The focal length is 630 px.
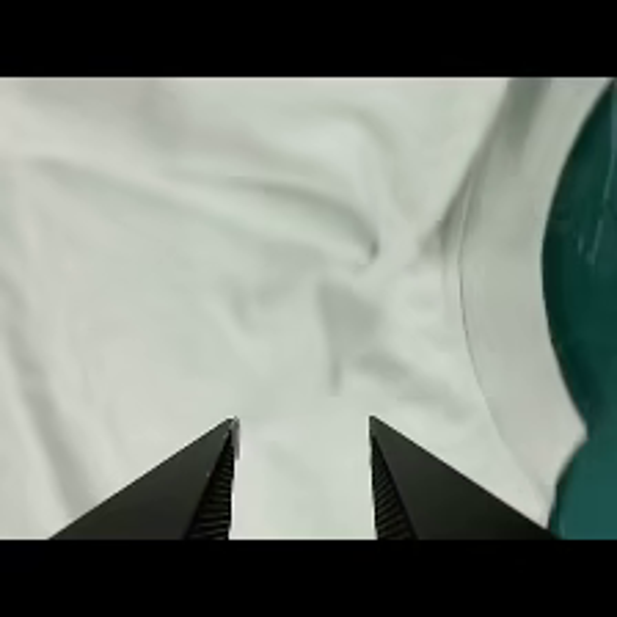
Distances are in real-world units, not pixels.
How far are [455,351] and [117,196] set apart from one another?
0.16 meters

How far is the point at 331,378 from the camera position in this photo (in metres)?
0.28

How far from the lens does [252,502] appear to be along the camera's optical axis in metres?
0.32

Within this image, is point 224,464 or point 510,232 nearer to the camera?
point 224,464

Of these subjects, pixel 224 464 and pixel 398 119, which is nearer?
pixel 224 464

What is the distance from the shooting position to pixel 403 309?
0.859 ft

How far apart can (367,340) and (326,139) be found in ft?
0.28

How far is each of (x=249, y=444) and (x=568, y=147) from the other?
18.5 centimetres

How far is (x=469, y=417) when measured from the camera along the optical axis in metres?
0.27

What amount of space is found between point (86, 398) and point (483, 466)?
0.645 feet

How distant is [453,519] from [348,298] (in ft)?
0.53

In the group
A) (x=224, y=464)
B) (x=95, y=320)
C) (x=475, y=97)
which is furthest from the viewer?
(x=95, y=320)

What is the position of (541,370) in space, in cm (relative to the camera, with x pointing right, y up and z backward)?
(10.9, -1.1, -25.2)

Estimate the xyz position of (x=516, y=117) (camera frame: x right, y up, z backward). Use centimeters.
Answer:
(8.9, 8.0, -22.6)

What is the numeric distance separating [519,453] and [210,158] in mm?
180

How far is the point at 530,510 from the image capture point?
0.890 feet

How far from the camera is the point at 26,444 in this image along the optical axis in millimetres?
351

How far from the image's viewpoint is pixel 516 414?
0.26m

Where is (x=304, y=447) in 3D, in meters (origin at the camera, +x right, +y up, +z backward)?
(0.017, -0.050, -0.298)

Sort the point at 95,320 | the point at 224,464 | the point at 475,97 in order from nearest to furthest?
the point at 224,464 < the point at 475,97 < the point at 95,320

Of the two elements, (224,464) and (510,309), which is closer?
(224,464)

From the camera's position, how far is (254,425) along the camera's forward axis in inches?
11.91

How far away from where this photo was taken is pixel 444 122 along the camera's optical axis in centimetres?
23.3
